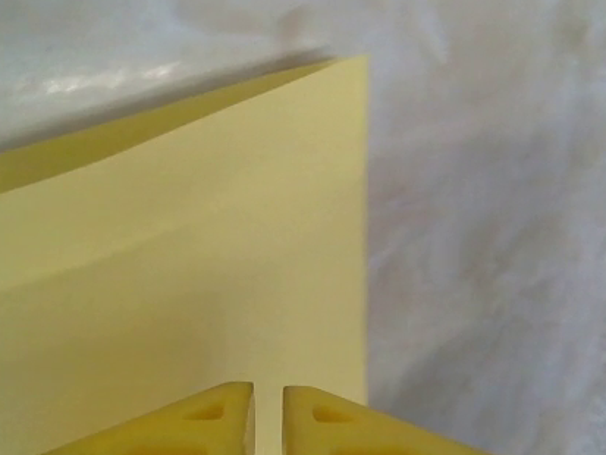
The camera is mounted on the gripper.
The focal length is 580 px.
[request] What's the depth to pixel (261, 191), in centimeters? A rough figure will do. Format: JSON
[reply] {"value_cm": 12}
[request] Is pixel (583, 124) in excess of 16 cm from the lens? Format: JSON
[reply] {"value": true}
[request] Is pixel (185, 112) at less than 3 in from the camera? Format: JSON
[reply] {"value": false}
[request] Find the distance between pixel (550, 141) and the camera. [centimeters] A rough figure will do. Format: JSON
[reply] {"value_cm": 21}
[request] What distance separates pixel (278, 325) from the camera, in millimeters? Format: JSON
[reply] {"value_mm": 130}
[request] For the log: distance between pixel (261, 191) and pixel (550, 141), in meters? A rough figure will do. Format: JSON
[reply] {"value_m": 0.13}
